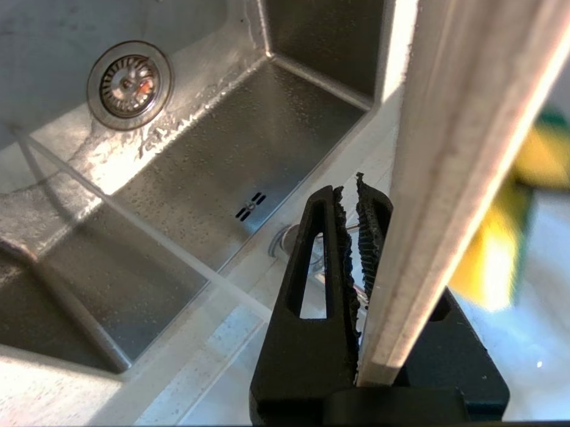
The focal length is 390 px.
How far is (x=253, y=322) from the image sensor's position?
22.17 inches

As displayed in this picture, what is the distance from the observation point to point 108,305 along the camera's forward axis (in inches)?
19.62

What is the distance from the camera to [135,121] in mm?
545

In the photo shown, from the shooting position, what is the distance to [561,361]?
1.658 feet

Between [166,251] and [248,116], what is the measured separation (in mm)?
242

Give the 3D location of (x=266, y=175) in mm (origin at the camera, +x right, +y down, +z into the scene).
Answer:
(-26, -56, 571)

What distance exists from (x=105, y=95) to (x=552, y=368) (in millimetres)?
680

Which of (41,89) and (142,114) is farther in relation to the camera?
(142,114)

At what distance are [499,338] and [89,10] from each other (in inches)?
25.37

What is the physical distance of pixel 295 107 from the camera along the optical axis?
0.62 m

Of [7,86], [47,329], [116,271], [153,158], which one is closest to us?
[7,86]

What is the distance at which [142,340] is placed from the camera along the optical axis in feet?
1.56

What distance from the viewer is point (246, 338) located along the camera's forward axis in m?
0.56

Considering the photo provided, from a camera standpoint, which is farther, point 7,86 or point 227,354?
point 227,354

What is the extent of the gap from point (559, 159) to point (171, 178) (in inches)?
20.47

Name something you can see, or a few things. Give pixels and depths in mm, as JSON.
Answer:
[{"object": "steel sink", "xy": [226, 132], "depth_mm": 607}, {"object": "drain", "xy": [130, 84], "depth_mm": 508}]

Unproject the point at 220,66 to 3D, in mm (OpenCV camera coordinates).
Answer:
(-98, -225, 604)

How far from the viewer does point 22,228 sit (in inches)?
19.47
